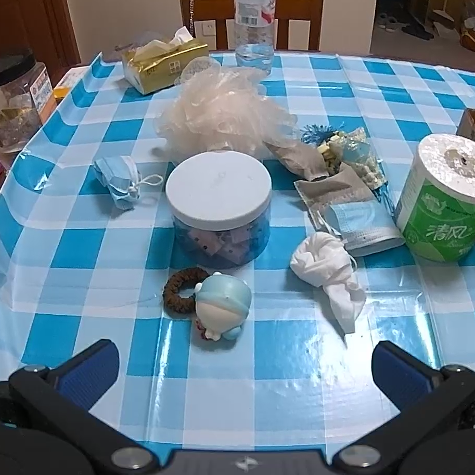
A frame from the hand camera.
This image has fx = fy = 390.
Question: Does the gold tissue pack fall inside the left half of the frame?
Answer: yes

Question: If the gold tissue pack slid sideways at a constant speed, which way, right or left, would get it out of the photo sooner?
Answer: left

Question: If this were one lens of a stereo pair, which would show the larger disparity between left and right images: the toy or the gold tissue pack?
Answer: the toy

